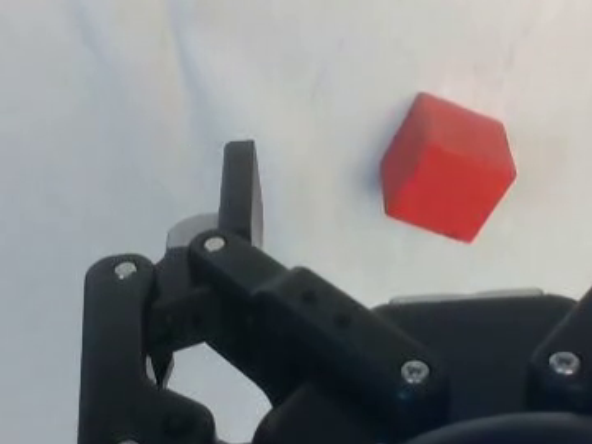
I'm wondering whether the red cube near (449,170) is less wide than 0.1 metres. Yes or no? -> yes
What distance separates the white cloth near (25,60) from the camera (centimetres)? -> 50.8 centimetres
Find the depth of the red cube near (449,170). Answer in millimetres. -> 492 millimetres
